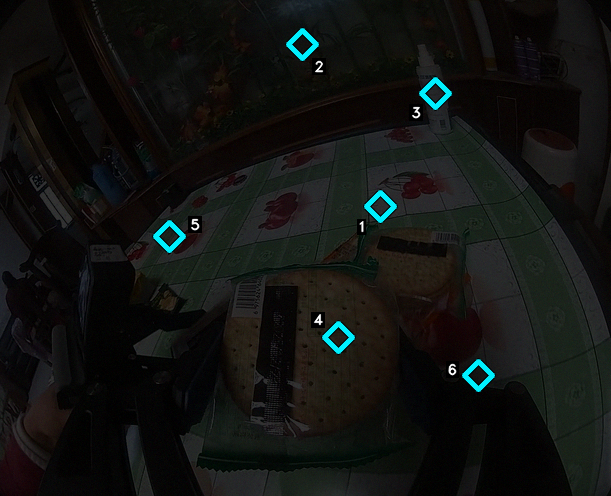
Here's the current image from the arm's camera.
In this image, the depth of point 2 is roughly 35.1 inches.
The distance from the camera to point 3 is 13.2 inches.
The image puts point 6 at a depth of 5.1 inches.
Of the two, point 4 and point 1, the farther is point 1.
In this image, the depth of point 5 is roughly 20.0 inches.
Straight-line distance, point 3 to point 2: 35.5 inches.
